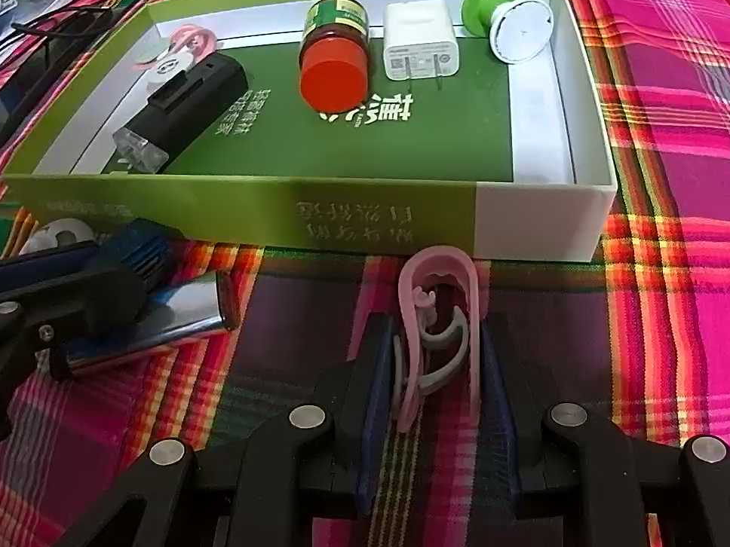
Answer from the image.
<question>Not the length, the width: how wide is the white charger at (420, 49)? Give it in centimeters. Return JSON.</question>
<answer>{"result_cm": 3.0}</answer>
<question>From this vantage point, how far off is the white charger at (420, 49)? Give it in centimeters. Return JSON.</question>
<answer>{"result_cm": 19.0}</answer>
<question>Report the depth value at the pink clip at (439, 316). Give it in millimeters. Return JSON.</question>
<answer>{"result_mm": 131}</answer>
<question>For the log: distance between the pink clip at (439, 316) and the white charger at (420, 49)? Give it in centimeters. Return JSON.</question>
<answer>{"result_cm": 11.6}</answer>
